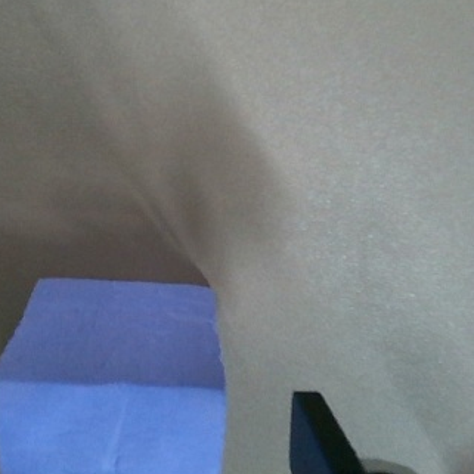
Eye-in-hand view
What depth would a depth sensor at the camera report for the purple cube at pixel <110, 412> (inches)? A rough figure will do. -> Around 6 inches.
